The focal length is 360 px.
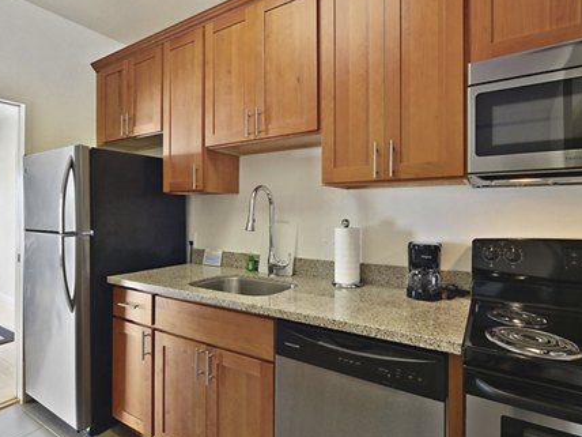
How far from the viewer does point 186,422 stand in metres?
1.72

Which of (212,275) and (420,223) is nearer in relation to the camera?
(420,223)

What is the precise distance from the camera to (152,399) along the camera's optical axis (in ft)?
6.11

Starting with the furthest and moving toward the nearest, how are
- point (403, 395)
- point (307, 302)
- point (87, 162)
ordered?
point (87, 162)
point (307, 302)
point (403, 395)

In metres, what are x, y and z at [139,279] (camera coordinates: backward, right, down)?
(-1.96, -0.84, 0.34)

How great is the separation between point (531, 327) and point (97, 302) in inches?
81.3

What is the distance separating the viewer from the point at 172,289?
68.8 inches

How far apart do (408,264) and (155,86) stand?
188cm

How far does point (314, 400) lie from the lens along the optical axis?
1.34m

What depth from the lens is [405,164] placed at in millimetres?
1480

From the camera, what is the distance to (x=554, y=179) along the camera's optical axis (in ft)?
4.45

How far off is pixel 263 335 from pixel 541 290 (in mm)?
1075

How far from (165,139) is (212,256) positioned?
2.75ft

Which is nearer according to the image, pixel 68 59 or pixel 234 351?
pixel 234 351

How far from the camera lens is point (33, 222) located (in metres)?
2.26

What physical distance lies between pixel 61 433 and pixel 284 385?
1.59 m

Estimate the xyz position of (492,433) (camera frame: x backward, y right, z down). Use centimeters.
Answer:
(-101, 55, 59)

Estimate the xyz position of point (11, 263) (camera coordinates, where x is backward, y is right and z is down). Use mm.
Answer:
(-4833, -3856, 617)

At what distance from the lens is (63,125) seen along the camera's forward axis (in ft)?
8.87

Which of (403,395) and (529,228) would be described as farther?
(529,228)

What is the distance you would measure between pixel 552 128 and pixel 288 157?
131cm

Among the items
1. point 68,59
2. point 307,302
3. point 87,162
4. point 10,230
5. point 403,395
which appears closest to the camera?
point 403,395

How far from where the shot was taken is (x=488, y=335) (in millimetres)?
1104
